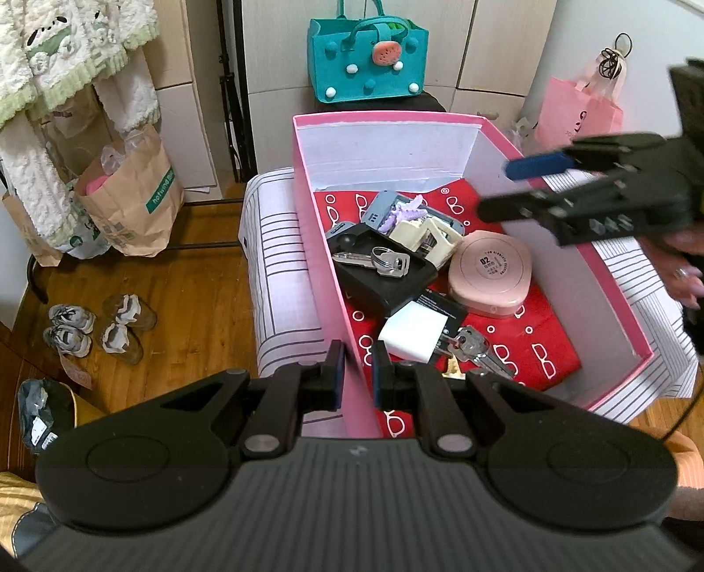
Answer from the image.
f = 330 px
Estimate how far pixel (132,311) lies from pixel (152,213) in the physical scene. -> about 0.331 meters
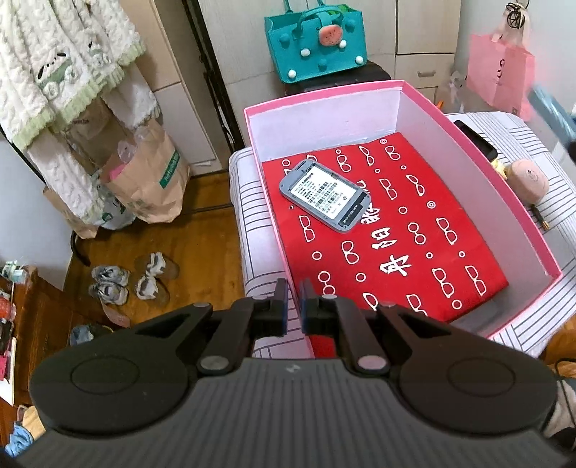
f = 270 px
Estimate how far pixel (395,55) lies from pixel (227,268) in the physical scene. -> about 1.107 meters
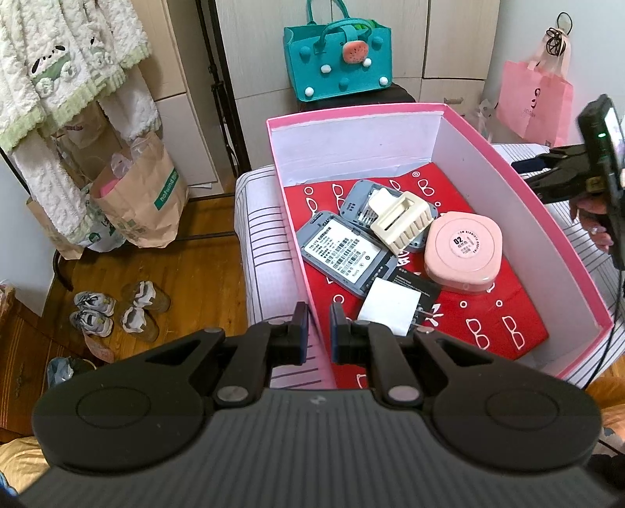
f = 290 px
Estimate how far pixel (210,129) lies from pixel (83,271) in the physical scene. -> about 0.915 meters
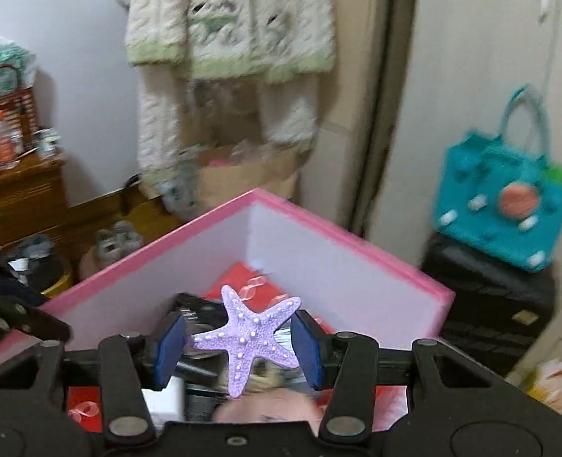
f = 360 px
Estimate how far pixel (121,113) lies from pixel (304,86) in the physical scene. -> about 0.764 meters
